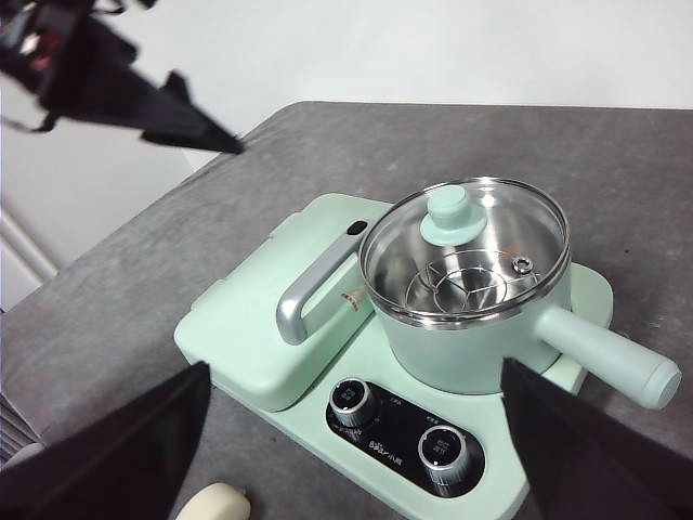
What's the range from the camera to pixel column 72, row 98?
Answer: The camera is 0.30m from pixel column 72, row 98.
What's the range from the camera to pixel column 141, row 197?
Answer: The camera is 1.56m from pixel column 141, row 197.
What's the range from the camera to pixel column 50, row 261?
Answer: The camera is 1.41m from pixel column 50, row 261.
